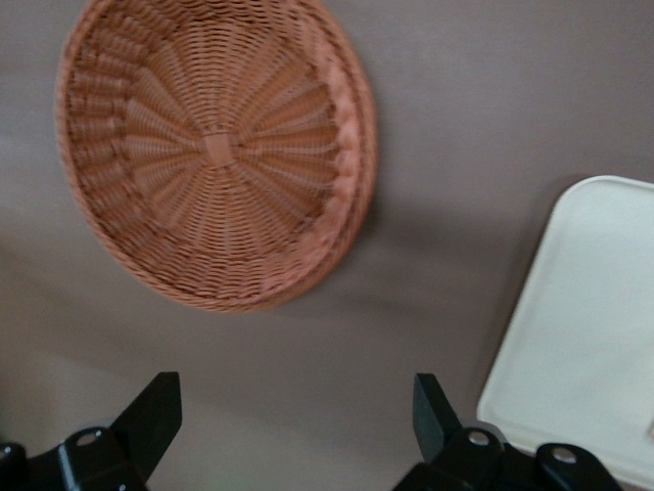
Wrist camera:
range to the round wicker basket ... 377 mm
